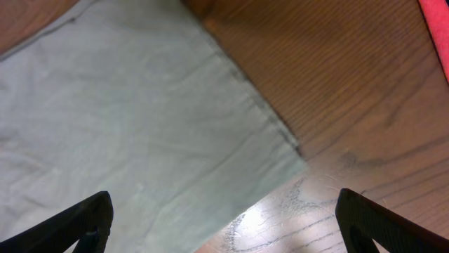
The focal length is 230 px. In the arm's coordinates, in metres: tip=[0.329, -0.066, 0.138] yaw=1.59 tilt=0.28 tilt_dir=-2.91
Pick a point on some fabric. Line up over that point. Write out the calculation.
Fabric: pixel (137, 119)
Where the gripper would land: (231, 136)
Offset right in the picture ≈ -0.102 m
Offset up in the picture ≈ 0.017 m
Picture right, in the arm's axes = (cos(yaw), sin(yaw)) = (cos(1.59), sin(1.59)) = (-0.019, 1.000)
Picture up, in the arm's axes = (-sin(yaw), cos(yaw)) = (-1.000, -0.019)
Move = offset right × picture right + offset up × picture up = -0.102 × (-0.019, 1.000) + 0.017 × (-1.000, -0.019) = (-0.015, -0.102) m
Goal = tip + move = (0.329, -0.066) + (-0.015, -0.102) = (0.314, -0.168) m
Length of the move = √((-0.015)² + (-0.102)²) = 0.103 m
Lined up before moving (within 0.02 m)? 0.103 ≥ 0.02, so no
